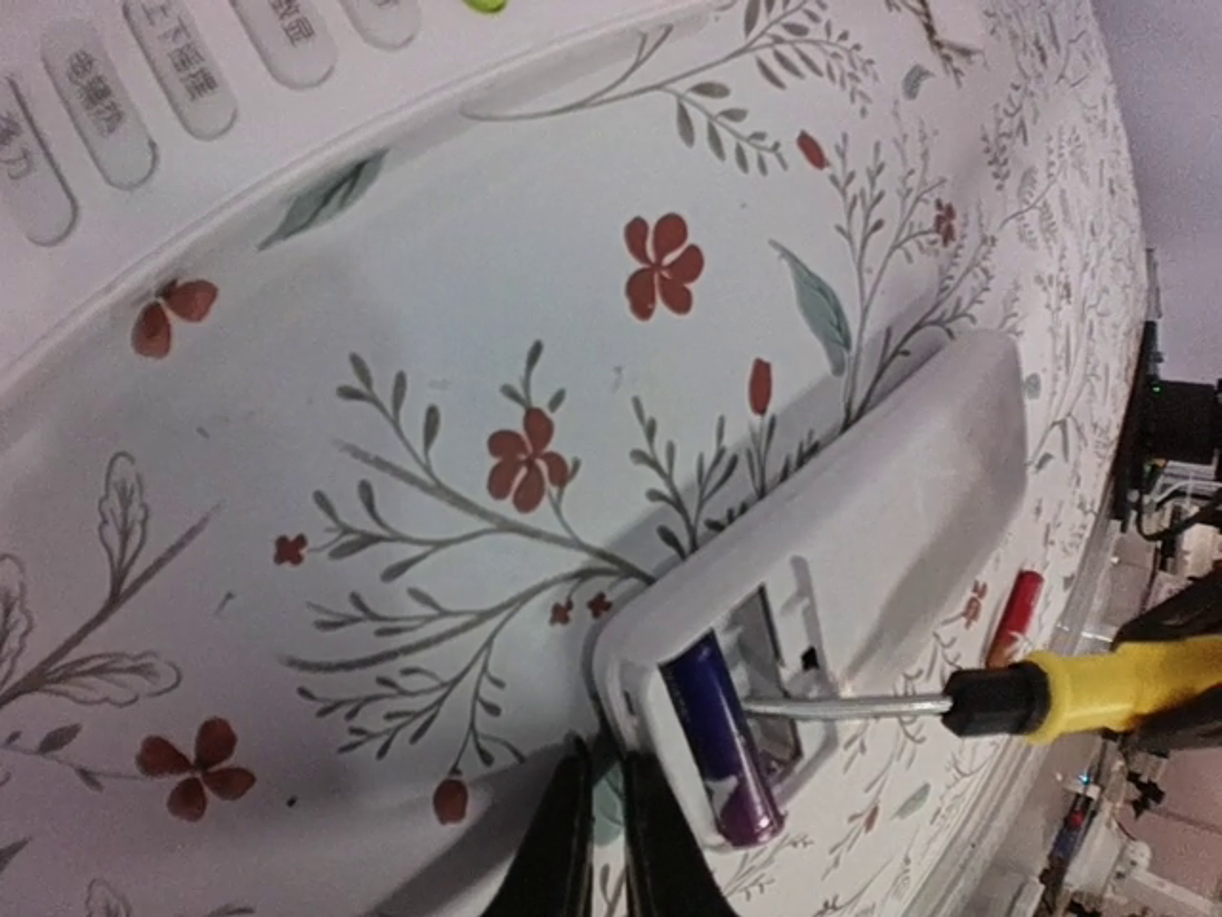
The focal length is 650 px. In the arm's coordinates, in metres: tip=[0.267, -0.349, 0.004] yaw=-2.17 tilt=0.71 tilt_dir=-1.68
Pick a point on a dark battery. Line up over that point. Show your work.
Dark battery: pixel (749, 820)
Spot straight below the gripper: (593, 769)
Error right in the image ≈ 0.018 m
Error up in the image ≈ -0.008 m
Image right, in the arm's axes = (cos(yaw), sin(yaw)) = (cos(-2.17), sin(-2.17)) = (-0.564, -0.826)
Image up, in the arm's axes = (-sin(yaw), cos(yaw)) = (0.826, -0.564)
Move = error right × image right + error up × image up = 0.018 × (-0.564, -0.826) + (-0.008) × (0.826, -0.564) = (-0.017, -0.010) m
Target = tip + move = (0.267, -0.349) + (-0.017, -0.010) = (0.250, -0.359) m
Distance to move = √((-0.017)² + (-0.010)²) = 0.01972 m
Lined up to begin with (within 0.02 m)? 0.01972 < 0.02, so yes
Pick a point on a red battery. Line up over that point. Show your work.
Red battery: pixel (1024, 597)
Spot straight below the gripper: (593, 769)
Error right in the image ≈ 0.198 m
Error up in the image ≈ -0.021 m (as if seen from straight overhead; perspective puts the point's pixel above the landing spot)
Image right, in the arm's axes = (cos(yaw), sin(yaw)) = (cos(-2.17), sin(-2.17)) = (-0.564, -0.826)
Image up, in the arm's axes = (-sin(yaw), cos(yaw)) = (0.826, -0.564)
Move = error right × image right + error up × image up = 0.198 × (-0.564, -0.826) + (-0.021) × (0.826, -0.564) = (-0.129, -0.152) m
Target = tip + move = (0.267, -0.349) + (-0.129, -0.152) = (0.138, -0.501) m
Distance to move = √((-0.129)² + (-0.152)²) = 0.199 m
Lined up to begin with (within 0.02 m)? 0.199 ≥ 0.02, so no
